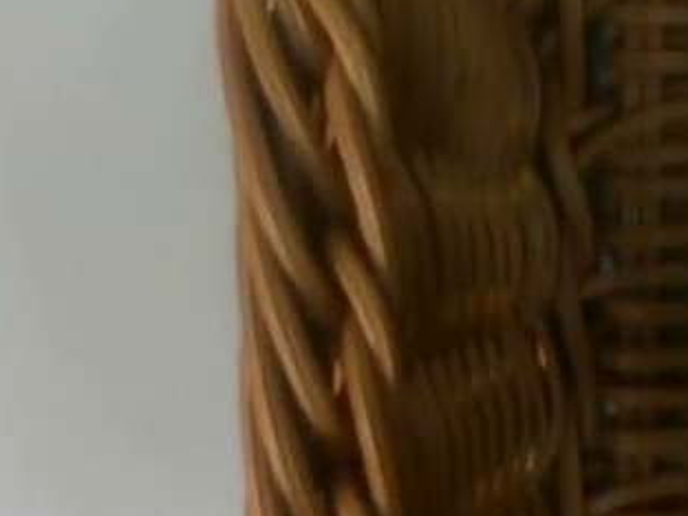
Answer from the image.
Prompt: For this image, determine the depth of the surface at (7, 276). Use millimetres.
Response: 191 mm

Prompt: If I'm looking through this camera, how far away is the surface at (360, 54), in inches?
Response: 4.8 in

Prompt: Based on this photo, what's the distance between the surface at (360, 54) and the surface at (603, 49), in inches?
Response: 2.3 in

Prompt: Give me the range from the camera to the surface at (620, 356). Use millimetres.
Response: 172 mm

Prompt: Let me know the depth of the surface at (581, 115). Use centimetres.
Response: 17.2 cm

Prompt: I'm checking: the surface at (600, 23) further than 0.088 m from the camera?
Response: yep

